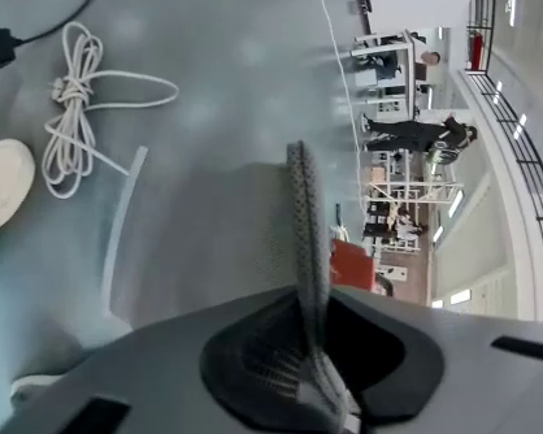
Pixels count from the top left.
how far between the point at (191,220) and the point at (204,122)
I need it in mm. 216
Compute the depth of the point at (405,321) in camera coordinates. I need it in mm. 58
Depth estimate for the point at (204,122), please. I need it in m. 0.411
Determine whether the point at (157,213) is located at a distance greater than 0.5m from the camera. No
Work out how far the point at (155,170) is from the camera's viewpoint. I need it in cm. 33.0
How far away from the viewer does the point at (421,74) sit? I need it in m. 1.682
